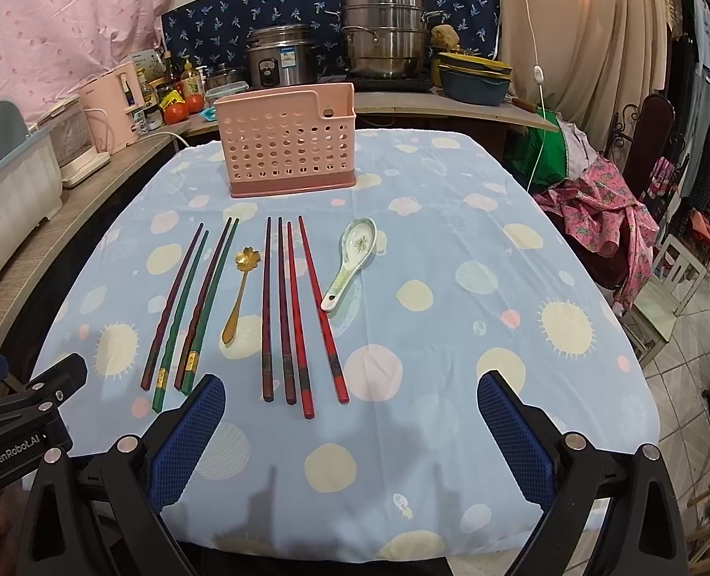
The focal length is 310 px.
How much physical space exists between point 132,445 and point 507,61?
55.80 inches

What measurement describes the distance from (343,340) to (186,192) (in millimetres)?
379

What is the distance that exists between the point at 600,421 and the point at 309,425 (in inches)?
9.40

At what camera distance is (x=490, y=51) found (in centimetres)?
87.2

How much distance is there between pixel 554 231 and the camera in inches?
14.44

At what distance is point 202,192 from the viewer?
43.4 centimetres

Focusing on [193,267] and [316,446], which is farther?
[193,267]

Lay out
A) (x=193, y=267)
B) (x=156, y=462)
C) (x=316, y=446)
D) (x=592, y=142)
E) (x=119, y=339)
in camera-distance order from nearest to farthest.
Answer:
(x=156, y=462)
(x=316, y=446)
(x=119, y=339)
(x=193, y=267)
(x=592, y=142)

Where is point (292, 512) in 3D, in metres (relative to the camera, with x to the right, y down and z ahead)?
(-0.040, 0.143, 0.159)

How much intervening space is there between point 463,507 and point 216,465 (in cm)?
17.0

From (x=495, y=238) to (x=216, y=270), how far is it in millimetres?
318

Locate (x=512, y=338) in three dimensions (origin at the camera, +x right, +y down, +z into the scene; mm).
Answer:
(138, 44, 249)

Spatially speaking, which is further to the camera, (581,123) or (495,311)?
(581,123)

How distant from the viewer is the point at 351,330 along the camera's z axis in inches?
10.27

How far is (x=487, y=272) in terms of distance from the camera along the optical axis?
0.998ft

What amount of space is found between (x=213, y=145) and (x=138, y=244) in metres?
0.354

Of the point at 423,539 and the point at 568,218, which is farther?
the point at 568,218

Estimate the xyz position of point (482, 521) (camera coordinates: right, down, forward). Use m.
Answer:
(0.083, 0.152, 0.148)

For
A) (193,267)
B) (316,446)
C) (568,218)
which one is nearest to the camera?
(316,446)

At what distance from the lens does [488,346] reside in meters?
0.245

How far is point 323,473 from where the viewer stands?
7.04 inches

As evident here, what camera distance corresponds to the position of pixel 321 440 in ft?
0.641

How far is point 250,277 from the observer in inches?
12.15
